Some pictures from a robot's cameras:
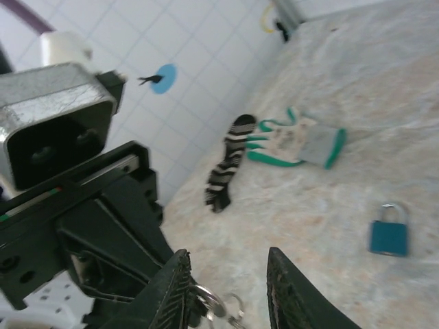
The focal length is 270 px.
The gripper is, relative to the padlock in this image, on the left.
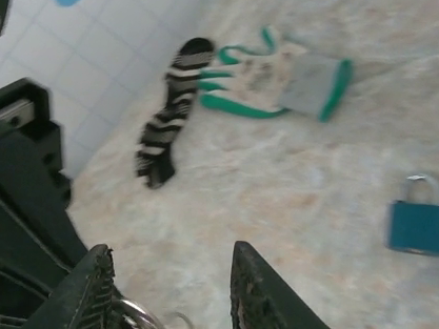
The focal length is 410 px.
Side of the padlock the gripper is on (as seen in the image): left
